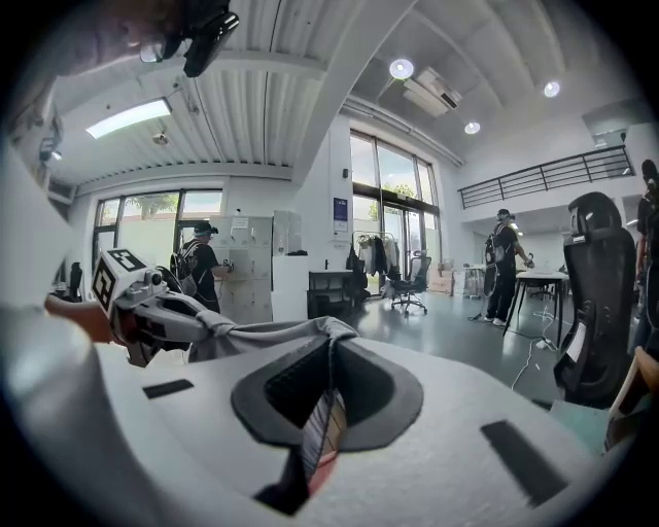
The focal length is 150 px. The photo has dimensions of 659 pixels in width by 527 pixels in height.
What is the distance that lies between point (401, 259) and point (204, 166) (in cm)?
481.6

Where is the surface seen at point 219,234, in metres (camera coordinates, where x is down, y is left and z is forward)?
(-0.359, 1.567, 1.894)

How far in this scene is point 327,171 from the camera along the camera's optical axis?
2.933 metres

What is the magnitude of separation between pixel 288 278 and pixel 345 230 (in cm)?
151.3

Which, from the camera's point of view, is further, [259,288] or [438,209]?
[438,209]

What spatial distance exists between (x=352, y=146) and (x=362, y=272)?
3253mm

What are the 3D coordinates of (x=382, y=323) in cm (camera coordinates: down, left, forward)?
(96.9, -77.1, 218.3)

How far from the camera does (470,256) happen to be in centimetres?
490.1

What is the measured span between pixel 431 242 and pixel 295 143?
4.747 m

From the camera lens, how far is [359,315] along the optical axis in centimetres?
258.7

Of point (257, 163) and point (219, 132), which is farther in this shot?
point (257, 163)

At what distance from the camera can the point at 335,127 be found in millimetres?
2988

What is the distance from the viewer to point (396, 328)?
1971 millimetres

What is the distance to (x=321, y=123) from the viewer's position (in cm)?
131.6

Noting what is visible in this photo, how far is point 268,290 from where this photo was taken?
210.3 centimetres

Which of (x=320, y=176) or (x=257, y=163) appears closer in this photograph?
(x=257, y=163)

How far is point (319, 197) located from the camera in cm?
287.1

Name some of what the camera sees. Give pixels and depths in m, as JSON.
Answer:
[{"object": "blue poster", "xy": [339, 211], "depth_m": 2.993}]
